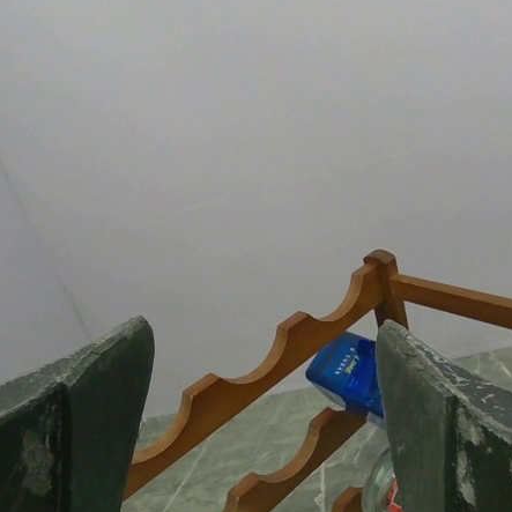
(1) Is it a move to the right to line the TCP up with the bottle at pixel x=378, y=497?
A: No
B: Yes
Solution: B
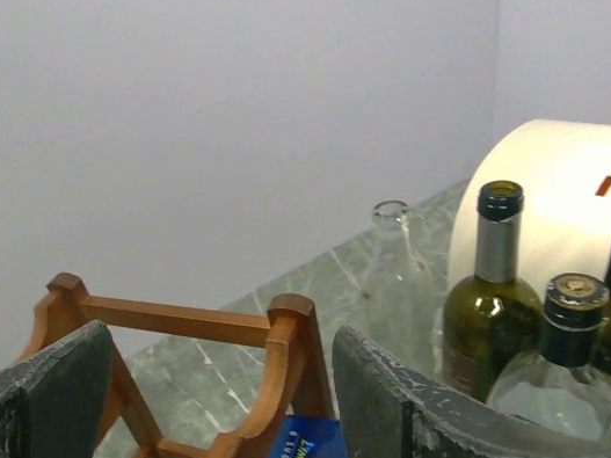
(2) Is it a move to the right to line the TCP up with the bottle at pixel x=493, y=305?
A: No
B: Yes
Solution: B
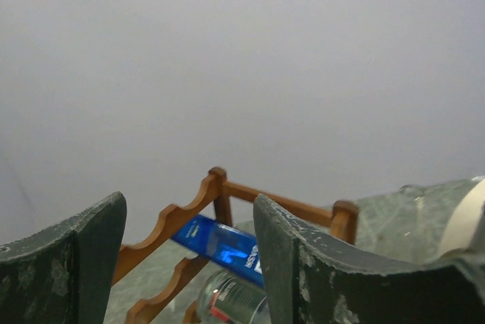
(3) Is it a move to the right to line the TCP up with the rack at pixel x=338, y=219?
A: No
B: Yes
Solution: B
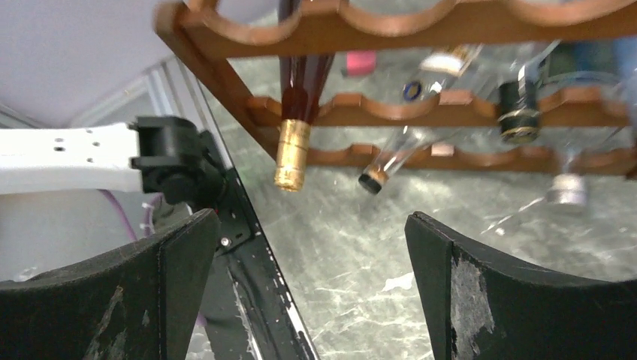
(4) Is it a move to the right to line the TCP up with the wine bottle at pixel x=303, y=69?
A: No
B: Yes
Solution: A
